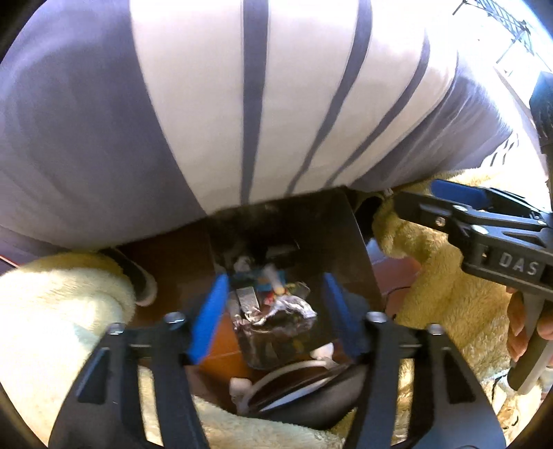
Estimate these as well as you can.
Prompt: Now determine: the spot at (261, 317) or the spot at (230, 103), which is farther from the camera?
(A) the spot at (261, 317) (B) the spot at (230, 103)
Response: (A) the spot at (261, 317)

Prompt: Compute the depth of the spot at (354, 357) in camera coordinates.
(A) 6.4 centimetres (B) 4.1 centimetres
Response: (A) 6.4 centimetres

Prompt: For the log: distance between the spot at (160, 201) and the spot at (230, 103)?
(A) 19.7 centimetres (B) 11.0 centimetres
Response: (B) 11.0 centimetres

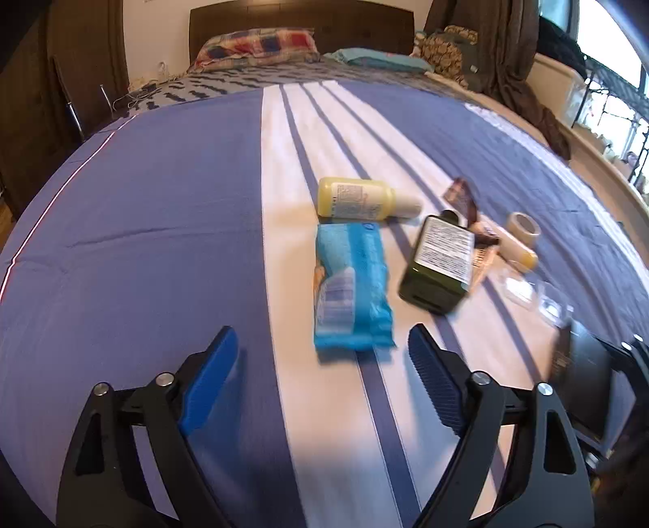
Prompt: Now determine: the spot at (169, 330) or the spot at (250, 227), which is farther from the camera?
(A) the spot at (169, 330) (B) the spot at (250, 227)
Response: (B) the spot at (250, 227)

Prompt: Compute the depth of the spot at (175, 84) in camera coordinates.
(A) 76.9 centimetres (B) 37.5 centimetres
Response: (A) 76.9 centimetres

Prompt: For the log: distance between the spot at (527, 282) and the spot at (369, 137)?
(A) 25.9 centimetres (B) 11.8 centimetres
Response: (A) 25.9 centimetres

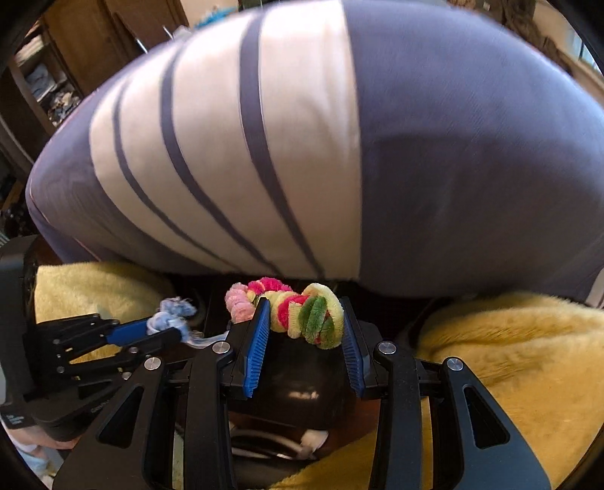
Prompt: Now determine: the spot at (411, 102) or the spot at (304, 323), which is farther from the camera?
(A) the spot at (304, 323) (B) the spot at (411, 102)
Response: (A) the spot at (304, 323)

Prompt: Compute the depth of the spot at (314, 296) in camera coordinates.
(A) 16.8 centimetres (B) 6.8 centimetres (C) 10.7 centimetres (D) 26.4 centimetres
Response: (C) 10.7 centimetres

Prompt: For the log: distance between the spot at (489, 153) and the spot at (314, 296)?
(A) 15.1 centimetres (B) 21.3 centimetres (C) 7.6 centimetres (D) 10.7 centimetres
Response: (D) 10.7 centimetres

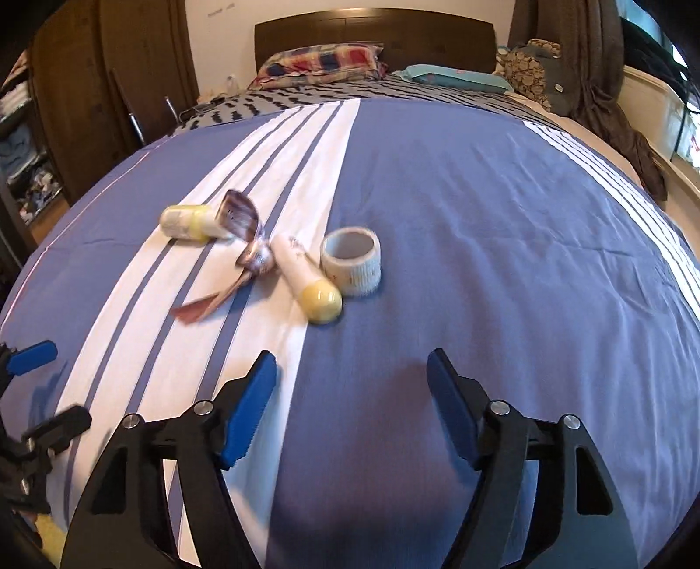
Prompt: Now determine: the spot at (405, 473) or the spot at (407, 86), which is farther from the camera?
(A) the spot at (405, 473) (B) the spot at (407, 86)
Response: (B) the spot at (407, 86)

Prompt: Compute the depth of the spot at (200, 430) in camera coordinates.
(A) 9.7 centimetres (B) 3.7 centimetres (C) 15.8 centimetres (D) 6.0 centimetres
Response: (D) 6.0 centimetres

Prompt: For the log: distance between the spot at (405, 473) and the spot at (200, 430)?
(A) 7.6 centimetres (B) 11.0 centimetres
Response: (A) 7.6 centimetres

